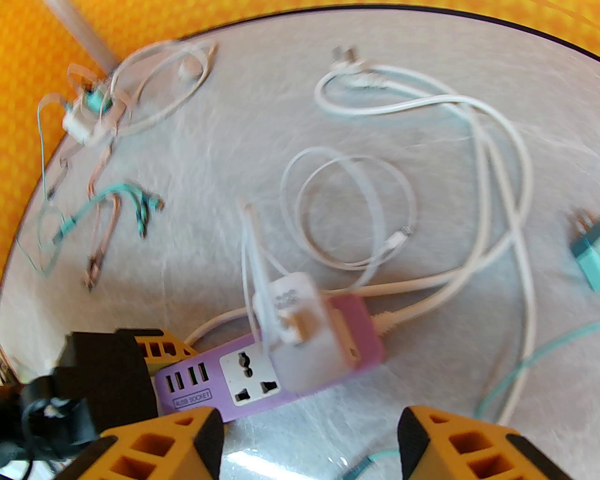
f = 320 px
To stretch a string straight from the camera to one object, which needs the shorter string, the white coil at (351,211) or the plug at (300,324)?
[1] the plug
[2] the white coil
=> 1
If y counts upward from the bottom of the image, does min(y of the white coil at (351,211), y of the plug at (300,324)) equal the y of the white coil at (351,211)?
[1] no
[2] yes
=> 1
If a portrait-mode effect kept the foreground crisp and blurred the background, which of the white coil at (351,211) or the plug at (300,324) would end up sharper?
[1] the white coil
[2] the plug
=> 2
